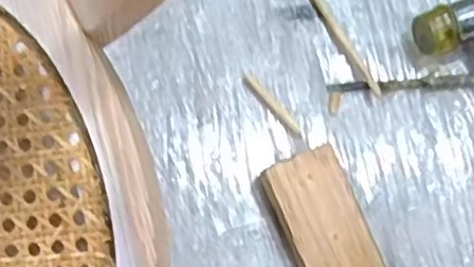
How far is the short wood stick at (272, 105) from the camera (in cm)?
53.8
